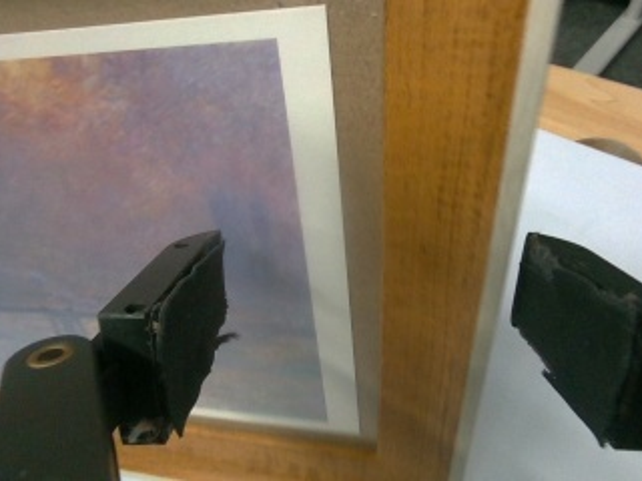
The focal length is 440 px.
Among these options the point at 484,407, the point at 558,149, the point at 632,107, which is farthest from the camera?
the point at 632,107

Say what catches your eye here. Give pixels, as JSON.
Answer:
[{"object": "wooden side rail", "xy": [444, 231]}]

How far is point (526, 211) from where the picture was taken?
0.235 metres

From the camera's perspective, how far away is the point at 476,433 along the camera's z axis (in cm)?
17.6

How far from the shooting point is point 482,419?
17.8 cm

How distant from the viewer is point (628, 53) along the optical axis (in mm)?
1257

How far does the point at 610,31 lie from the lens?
1.278 m

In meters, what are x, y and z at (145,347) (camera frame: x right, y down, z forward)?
(-0.025, 0.016, 0.064)

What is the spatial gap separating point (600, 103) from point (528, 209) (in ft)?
0.441

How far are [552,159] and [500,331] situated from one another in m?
0.118

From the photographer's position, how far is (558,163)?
0.825 feet

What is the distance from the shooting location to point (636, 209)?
227mm

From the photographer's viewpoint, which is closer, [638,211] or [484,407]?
[484,407]

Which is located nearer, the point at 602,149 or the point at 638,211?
the point at 638,211

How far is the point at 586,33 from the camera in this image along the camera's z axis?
1.310 metres

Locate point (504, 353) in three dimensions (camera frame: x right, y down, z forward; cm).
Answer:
(8.2, 5.0, 19.2)

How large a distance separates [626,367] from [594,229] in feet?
0.619

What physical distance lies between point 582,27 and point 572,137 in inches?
53.66
